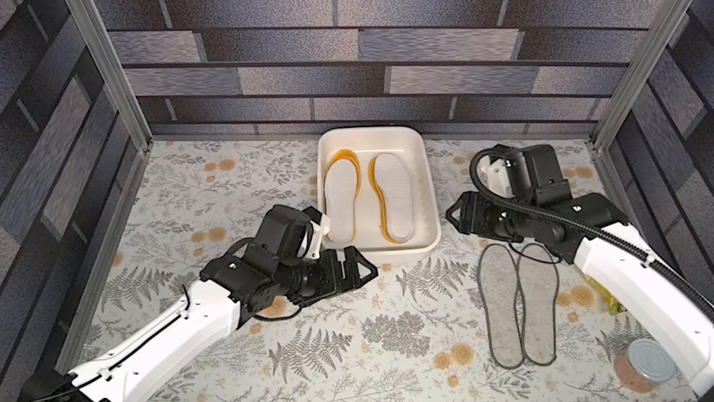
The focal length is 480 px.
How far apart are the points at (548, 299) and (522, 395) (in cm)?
19.8
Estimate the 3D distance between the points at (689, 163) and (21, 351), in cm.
128.4
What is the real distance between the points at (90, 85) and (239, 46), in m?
0.335
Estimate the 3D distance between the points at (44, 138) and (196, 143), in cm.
38.0
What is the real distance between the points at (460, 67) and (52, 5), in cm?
85.1
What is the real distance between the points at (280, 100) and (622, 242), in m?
0.856
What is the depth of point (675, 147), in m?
1.000
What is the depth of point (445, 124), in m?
1.265
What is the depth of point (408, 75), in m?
1.139
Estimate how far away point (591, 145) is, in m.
1.261
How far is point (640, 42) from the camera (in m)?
1.054
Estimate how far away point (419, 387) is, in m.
0.847
